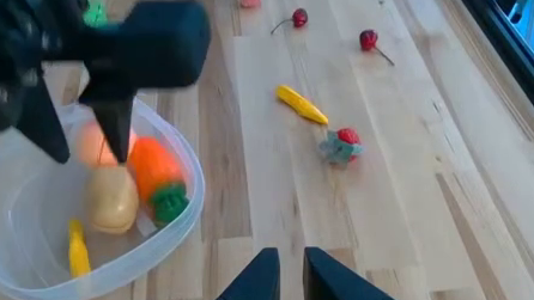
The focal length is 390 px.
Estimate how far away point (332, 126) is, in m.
0.403
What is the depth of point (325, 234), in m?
0.335
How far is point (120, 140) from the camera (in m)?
0.273
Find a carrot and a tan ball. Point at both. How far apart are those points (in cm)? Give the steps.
Carrot: pixel (153, 164), depth ~ 32.7 cm
Tan ball: pixel (111, 188), depth ~ 33.0 cm
Gap across the image ~ 4.2 cm
Depth gap = 33.0 - 32.7 = 0.3 cm
Straight-line distance = sqrt(gap across the image**2 + depth gap**2) = sqrt(4.2**2 + 0.3**2) = 4.2 cm
